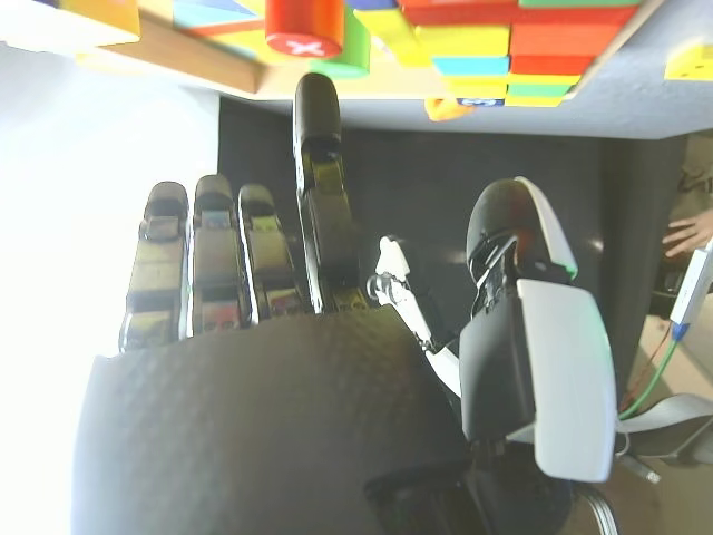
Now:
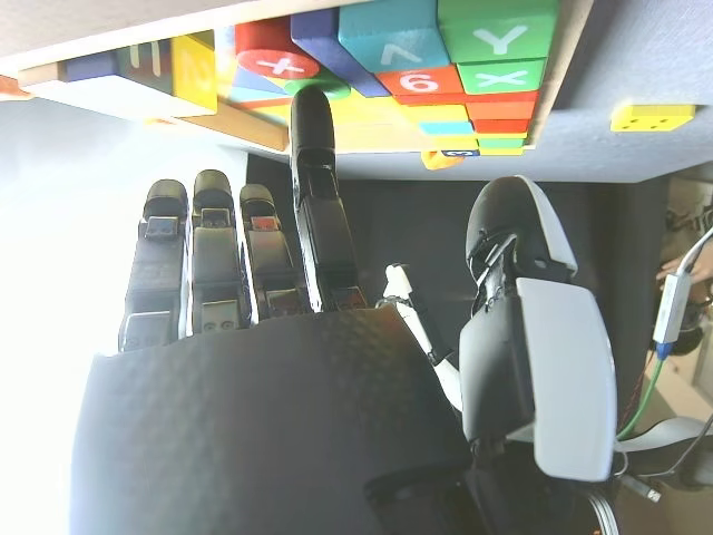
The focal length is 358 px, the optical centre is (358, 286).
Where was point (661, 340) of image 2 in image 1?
[678, 320]
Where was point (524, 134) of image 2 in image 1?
[576, 77]
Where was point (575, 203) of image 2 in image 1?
[587, 159]
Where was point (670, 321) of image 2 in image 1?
[692, 301]
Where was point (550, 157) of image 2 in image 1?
[574, 108]
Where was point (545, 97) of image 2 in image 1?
[628, 23]
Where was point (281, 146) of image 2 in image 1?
[254, 90]
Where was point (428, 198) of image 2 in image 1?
[427, 151]
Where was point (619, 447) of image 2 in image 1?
[622, 428]
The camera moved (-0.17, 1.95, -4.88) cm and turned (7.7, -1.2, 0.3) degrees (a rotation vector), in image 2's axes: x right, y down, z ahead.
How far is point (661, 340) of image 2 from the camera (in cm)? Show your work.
Match in image 1: (678, 320)
Lens distortion: too large to triangulate
Depth ≈ 40.3 cm
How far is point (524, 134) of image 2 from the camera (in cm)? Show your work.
Match in image 1: (576, 77)
Lens distortion: too large to triangulate
Depth ≈ 20.2 cm
